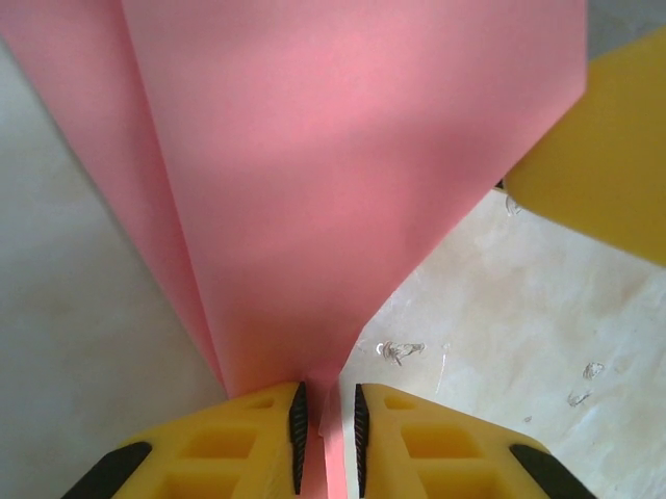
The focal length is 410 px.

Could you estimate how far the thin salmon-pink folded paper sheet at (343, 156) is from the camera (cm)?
approx. 8.7 cm
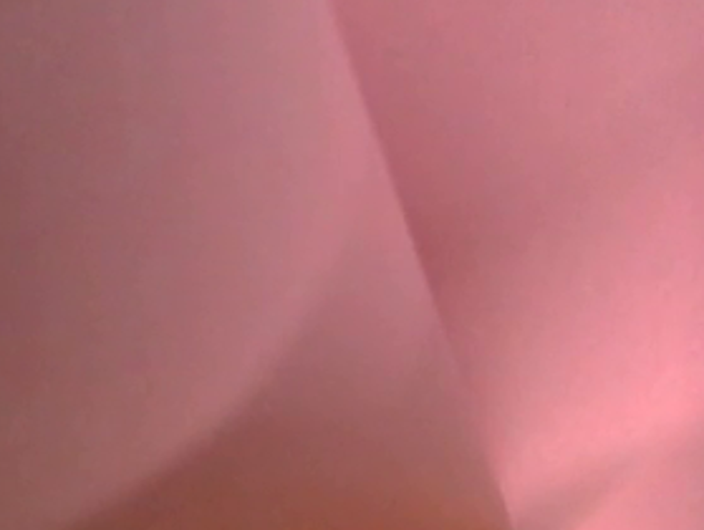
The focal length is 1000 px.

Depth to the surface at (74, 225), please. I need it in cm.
approx. 6.0 cm
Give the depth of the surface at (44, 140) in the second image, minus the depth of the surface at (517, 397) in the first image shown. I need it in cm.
-6.8 cm
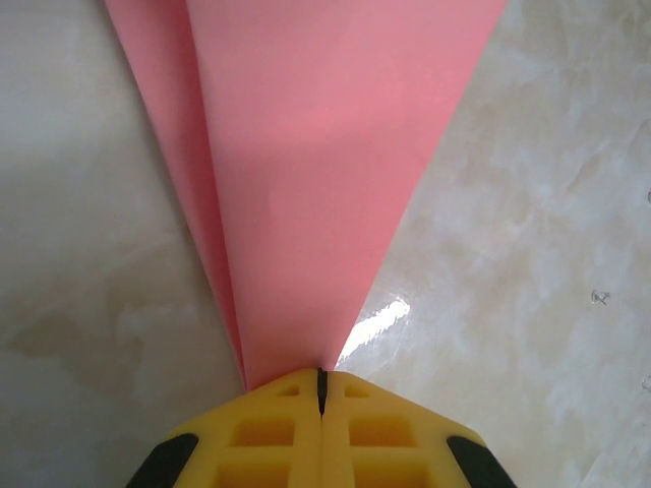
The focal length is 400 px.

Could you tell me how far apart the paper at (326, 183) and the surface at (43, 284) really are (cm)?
approx. 5.9 cm
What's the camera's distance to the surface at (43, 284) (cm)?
approx. 7.1 cm
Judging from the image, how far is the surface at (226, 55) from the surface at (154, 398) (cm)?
approx. 7.0 cm
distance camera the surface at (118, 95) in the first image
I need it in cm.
approx. 6.9 cm
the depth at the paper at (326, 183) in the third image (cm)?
approx. 9.2 cm
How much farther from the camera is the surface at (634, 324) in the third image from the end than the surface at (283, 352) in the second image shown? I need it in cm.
7.3 cm
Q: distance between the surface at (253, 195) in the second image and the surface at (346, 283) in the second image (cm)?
approx. 1.1 cm
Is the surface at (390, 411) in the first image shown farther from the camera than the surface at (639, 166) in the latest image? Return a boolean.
false
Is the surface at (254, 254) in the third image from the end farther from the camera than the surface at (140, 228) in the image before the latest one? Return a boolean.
true
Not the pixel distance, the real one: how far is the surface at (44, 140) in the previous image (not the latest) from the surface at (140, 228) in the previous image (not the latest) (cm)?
approx. 0.8 cm
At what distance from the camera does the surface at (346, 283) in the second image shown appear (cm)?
approx. 7.2 cm
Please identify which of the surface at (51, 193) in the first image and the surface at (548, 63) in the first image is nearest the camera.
the surface at (51, 193) in the first image
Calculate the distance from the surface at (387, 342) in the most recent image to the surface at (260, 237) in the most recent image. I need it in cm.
approx. 4.5 cm
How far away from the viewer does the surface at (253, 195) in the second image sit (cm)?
approx. 6.5 cm
